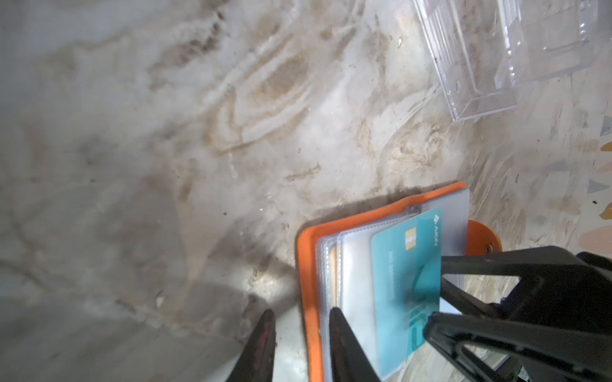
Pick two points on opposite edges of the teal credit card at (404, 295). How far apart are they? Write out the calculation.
Physical span ≈ 8.2 cm
Endpoints: (404, 360), (406, 220)
Span in pixels = √((406 − 404)² + (360 − 220)²) = 140 px
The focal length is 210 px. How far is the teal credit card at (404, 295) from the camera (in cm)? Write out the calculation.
Depth = focal length × physical span ÷ span in pixels = 210 × 8.2 ÷ 140 = 12.3 cm
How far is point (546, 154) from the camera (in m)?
0.260
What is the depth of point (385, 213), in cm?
12.1
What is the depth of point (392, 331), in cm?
12.1
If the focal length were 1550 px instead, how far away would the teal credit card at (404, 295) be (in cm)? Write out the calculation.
Depth = focal length × physical span ÷ span in pixels = 1550 × 8.2 ÷ 140 = 90.8 cm
